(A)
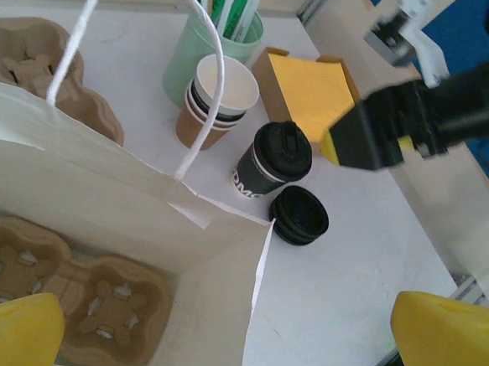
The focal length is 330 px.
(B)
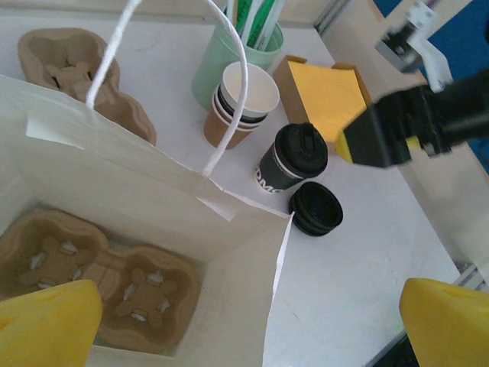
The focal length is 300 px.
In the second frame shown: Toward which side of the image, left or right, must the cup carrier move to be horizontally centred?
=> right
